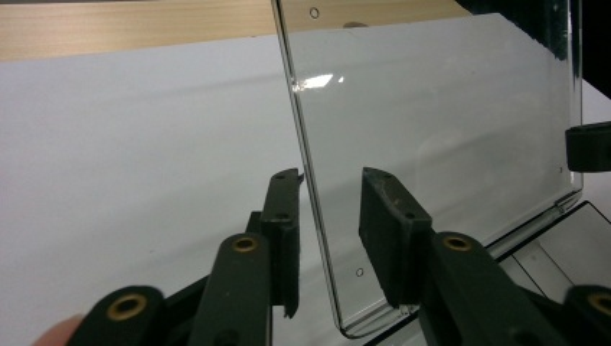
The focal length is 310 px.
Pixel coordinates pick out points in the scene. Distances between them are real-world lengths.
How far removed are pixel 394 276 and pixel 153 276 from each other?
0.116 metres

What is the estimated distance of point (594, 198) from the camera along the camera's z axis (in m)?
0.271

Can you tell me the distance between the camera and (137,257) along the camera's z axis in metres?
0.148

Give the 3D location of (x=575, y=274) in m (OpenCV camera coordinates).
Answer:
(0.177, 0.066, 0.203)

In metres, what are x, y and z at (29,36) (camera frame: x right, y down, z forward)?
(-0.206, -0.102, 0.233)

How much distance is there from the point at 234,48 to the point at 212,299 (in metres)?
0.240

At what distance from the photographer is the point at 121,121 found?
0.618ft

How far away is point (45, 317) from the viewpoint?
0.415ft

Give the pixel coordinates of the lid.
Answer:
(448, 130)

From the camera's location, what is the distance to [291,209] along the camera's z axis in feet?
0.274

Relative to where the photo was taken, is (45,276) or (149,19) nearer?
(45,276)

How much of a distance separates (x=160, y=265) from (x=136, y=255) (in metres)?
0.013

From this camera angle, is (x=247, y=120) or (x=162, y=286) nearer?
(x=162, y=286)

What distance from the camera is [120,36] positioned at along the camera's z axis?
258mm

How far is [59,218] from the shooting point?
14.9 centimetres

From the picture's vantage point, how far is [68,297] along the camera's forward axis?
0.132m

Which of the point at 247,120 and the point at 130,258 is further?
the point at 247,120

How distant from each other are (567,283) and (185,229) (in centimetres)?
24.4
